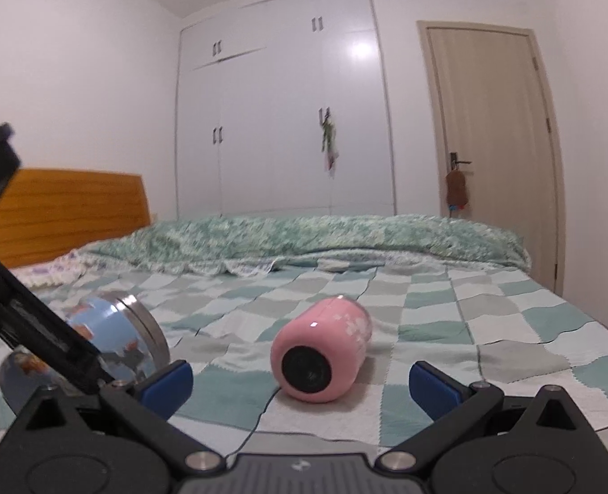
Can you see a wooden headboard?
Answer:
Yes.
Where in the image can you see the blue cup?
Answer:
column 118, row 342
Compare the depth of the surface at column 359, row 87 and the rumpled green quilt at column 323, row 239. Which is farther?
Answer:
The surface at column 359, row 87.
